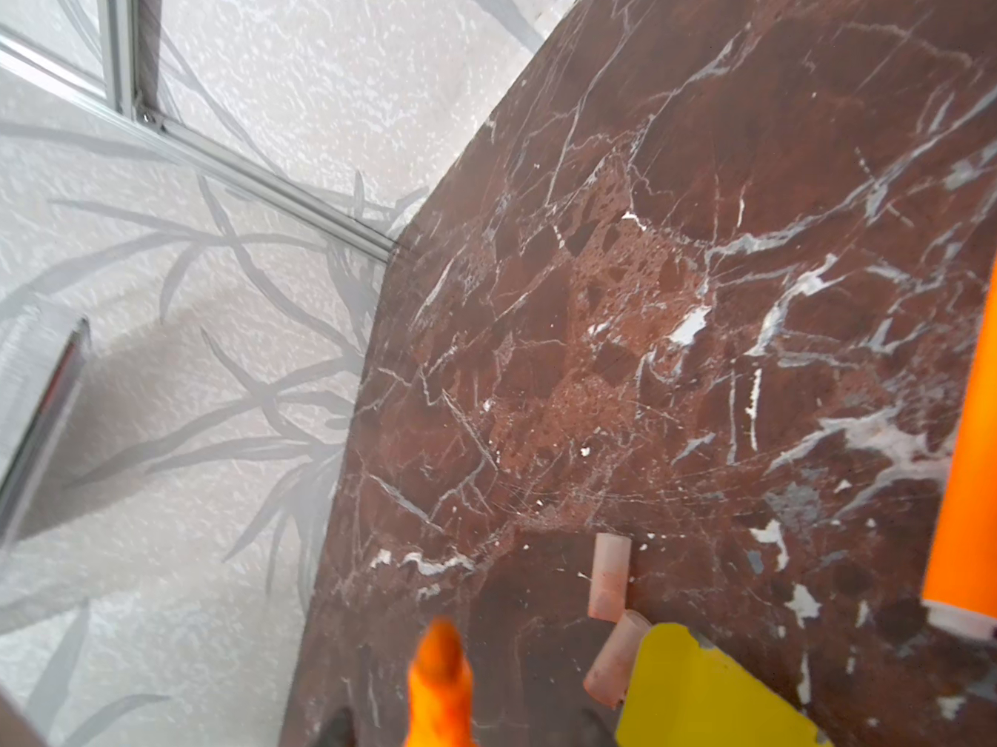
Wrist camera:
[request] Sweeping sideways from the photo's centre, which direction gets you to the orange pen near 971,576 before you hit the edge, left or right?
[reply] Right
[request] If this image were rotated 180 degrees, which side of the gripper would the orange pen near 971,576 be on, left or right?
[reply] Left
